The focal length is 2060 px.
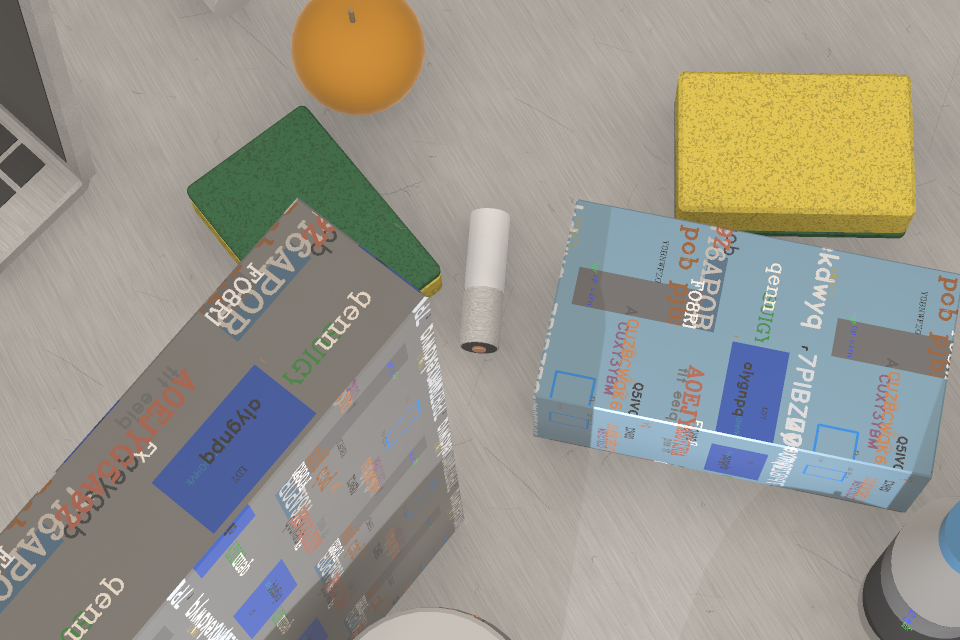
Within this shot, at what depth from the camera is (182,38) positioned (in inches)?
39.36

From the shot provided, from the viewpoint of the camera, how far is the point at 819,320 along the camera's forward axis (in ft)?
2.87

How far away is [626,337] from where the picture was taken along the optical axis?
0.88 m

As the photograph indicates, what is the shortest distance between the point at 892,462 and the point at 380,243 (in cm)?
24.9

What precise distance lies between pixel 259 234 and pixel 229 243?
14mm

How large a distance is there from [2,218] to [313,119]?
0.15 meters

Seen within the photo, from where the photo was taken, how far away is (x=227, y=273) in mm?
962

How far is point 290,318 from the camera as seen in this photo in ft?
2.04

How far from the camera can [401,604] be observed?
0.91m

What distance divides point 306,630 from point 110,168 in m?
0.29

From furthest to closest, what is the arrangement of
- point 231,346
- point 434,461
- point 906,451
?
point 906,451 → point 434,461 → point 231,346

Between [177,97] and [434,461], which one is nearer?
[434,461]

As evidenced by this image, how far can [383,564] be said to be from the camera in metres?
0.83

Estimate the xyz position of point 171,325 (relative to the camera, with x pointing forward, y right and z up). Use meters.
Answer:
(0.955, -0.143, -0.003)

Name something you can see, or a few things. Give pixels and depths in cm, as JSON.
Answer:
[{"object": "battery", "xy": [484, 281], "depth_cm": 93.8}]

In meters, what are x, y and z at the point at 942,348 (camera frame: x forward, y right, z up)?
(0.870, 0.195, -0.012)

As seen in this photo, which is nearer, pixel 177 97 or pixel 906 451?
pixel 906 451

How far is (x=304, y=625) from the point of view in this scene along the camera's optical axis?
2.552 ft
